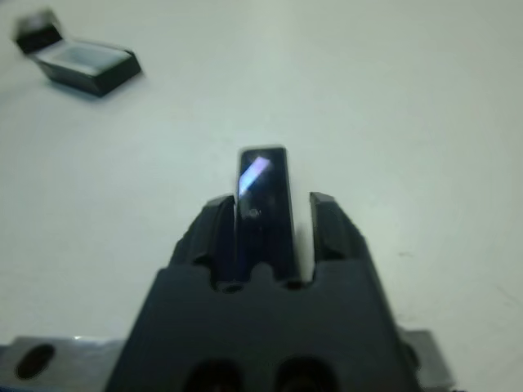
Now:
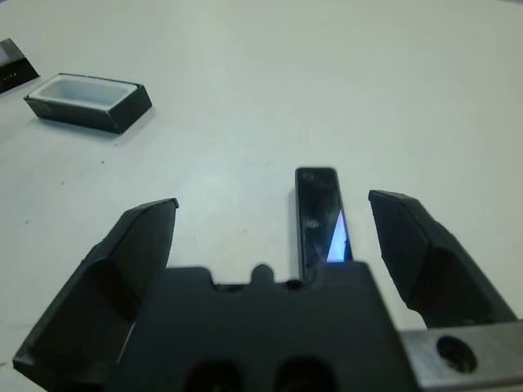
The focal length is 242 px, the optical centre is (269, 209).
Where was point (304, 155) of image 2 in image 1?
[272, 135]
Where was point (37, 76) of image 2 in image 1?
[61, 41]
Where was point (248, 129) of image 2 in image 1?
[226, 103]
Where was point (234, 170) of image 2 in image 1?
[195, 143]
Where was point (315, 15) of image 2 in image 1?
out of view
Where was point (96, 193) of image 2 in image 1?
[65, 152]
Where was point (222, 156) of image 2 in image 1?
[189, 128]
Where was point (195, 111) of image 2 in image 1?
[182, 81]
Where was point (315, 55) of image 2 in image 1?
[328, 28]
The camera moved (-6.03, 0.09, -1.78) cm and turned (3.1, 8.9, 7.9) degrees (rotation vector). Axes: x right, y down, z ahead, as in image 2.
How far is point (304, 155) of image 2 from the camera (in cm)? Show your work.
Match in image 1: (272, 135)
Lens distortion: small
With the camera's turn undone = (272, 135) rotated by (-3.1, -8.9, -7.9) degrees = (225, 151)
Disparity in x = 225 - 304 = -79 px
Pixels from centre = 225 - 269 = -44 px
Depth = (focal length · move right - pixels from centre · move ahead) / disparity = (242 · (-6.03) - (-44) · (-1.78)) / (-79) = (-1459.26 - 78.32) / (-79) = -1537.58 / (-79) = 19.5 cm
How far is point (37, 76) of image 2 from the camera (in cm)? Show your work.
Match in image 1: (61, 41)
Lens distortion: too large to triangulate
Depth ≈ 28.7 cm
